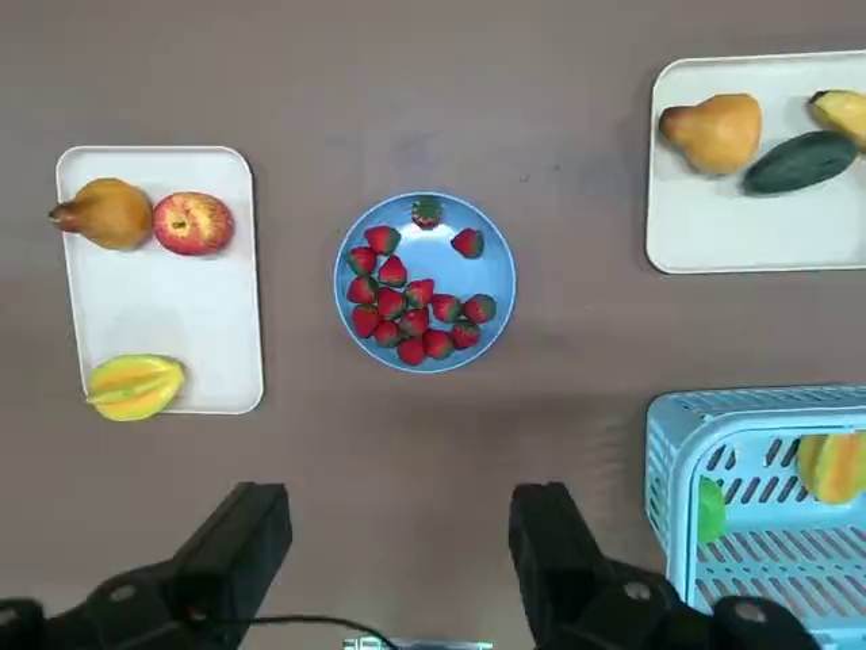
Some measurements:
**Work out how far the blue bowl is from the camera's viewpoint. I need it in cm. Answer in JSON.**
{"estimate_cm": 58.4}

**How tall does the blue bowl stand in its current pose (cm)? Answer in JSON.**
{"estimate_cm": 1.9}

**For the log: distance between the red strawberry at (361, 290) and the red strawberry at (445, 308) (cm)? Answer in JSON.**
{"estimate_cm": 9.3}

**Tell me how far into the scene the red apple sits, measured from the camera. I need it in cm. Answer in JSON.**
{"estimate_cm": 53.7}

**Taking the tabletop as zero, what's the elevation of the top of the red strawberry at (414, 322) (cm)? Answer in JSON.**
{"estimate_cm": 3.1}

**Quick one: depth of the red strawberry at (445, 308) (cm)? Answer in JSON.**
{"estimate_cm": 56.6}

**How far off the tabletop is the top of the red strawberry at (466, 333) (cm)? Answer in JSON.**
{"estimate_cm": 3.1}

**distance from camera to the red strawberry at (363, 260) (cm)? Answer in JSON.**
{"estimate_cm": 56.1}

